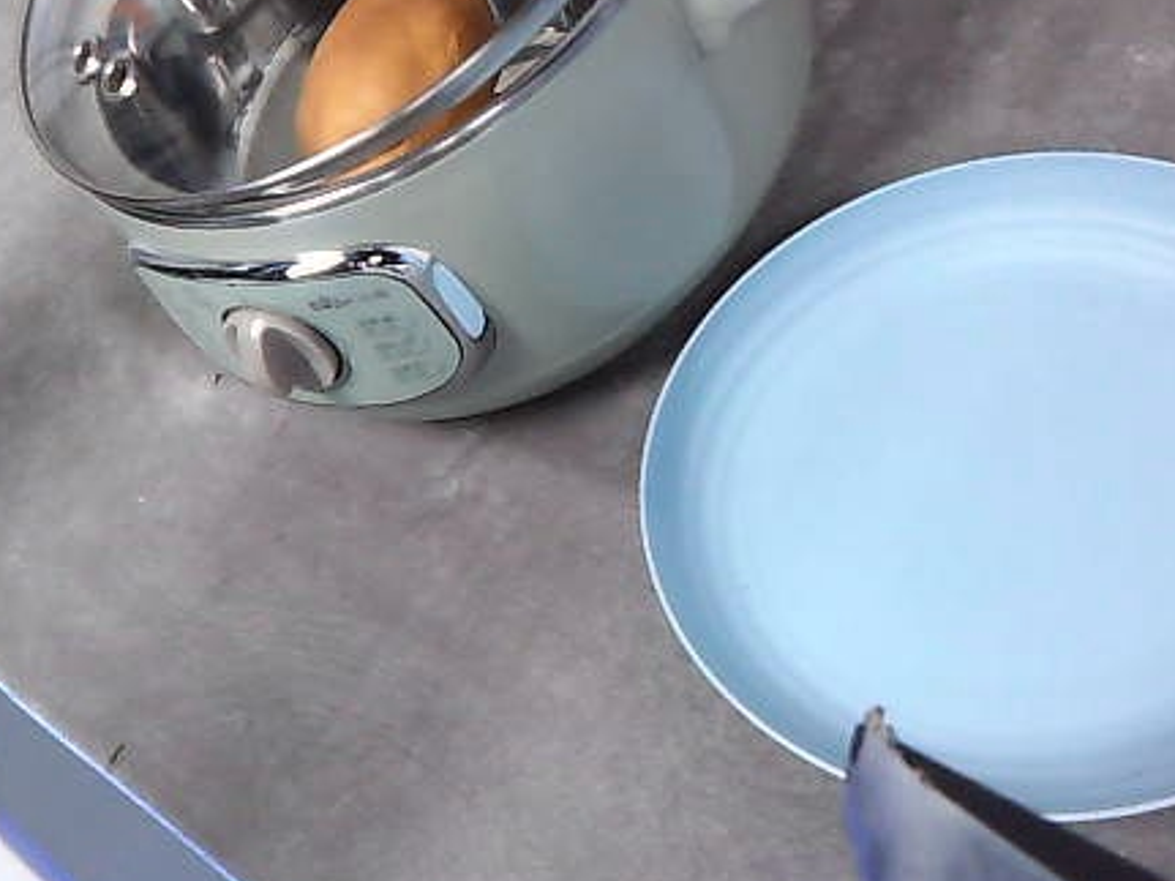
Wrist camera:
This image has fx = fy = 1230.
The real-world width of the knob is close to 1.5 inches.
In camera coordinates, the knob has a depth of 15.0 inches.
The picture puts the plate at a depth of 14.3 inches.
